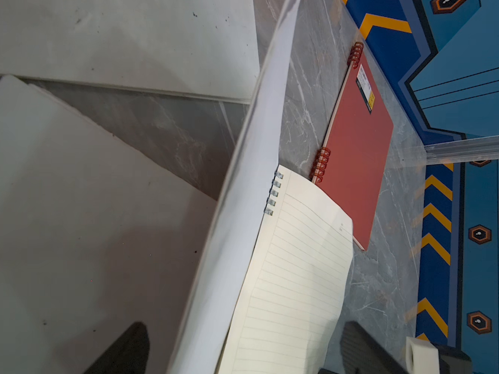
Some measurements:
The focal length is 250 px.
Query: How far is the label near (363,82) from the fingertips, broken down into sideways, up-down and forward-back? Round it.
Result: right: 0.19 m, up: 0.05 m, forward: 0.39 m
Query: The distance from the gripper fingertips to the lined page near (288,308) is what? Round it.
Result: 0.20 m
Query: What lateral offset separates the red notebook near (348,170) from the gripper's fingertips? Round it.
Result: right: 0.15 m
